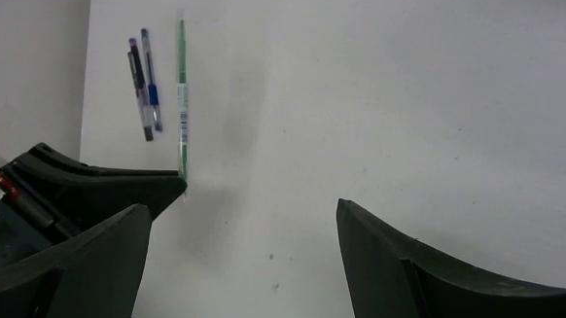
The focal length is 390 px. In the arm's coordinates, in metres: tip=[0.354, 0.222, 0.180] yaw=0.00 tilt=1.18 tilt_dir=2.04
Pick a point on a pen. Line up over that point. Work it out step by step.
Pen: at (154, 101)
Where the gripper would land: (420, 203)
Offset right in the image ≈ -0.342 m
Offset up in the image ≈ 0.132 m
Image right, in the arm's axes = (cos(yaw), sin(yaw)) = (cos(0.00), sin(0.00)) = (1.000, 0.000)
Image up, in the arm's axes = (-sin(yaw), cos(yaw)) = (0.000, 1.000)
Move = offset right · image right + offset up · image up = -0.342 · (1.000, 0.000) + 0.132 · (0.000, 1.000) = (-0.342, 0.132) m
Target = tip + move = (0.354, 0.222) + (-0.342, 0.132) = (0.012, 0.354) m
Length of the move = √((-0.342)² + 0.132²) = 0.367 m
Lined up to begin with (within 0.02 m)? 0.367 ≥ 0.02, so no
